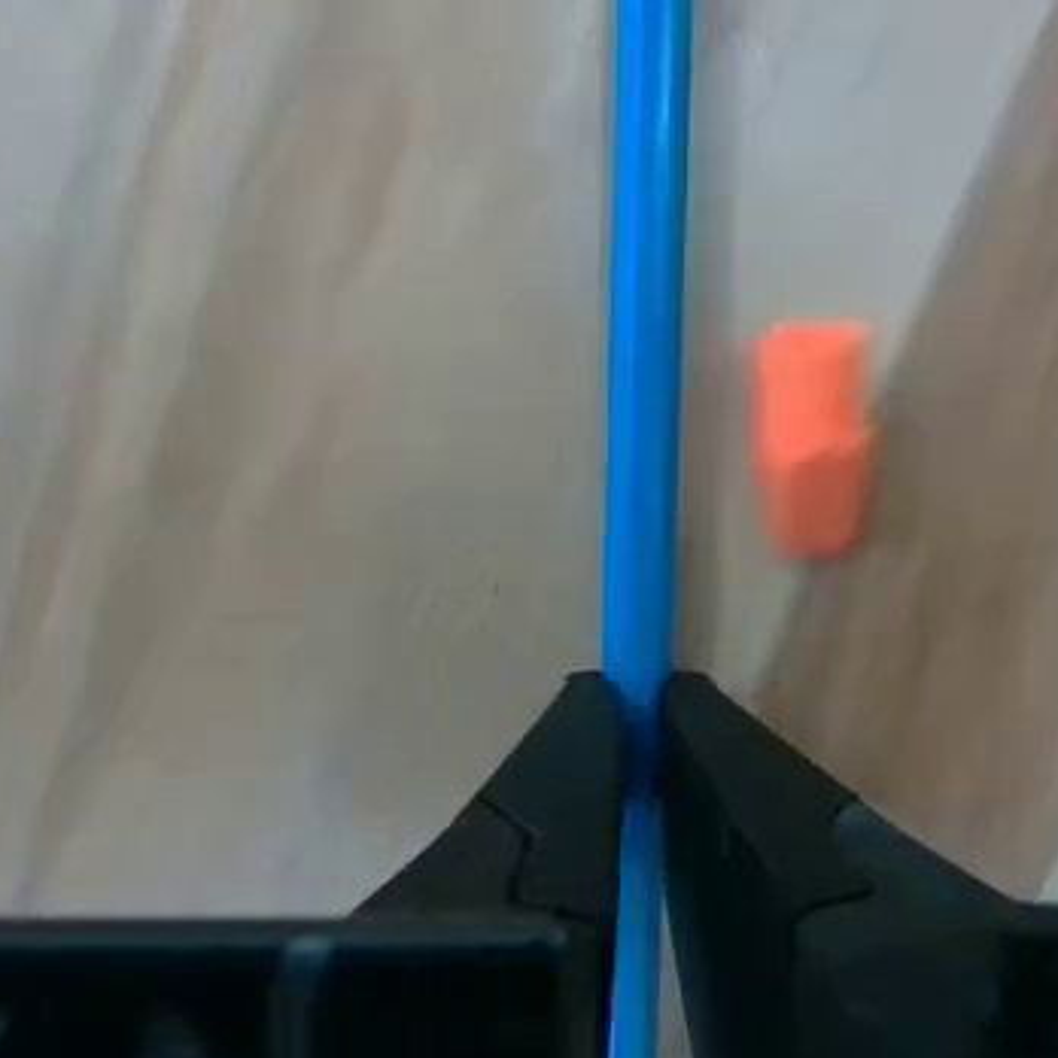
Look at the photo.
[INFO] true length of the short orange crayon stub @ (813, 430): 26 millimeters
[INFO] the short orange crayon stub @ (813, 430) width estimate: 14 millimeters
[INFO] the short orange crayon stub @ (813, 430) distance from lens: 108 millimeters
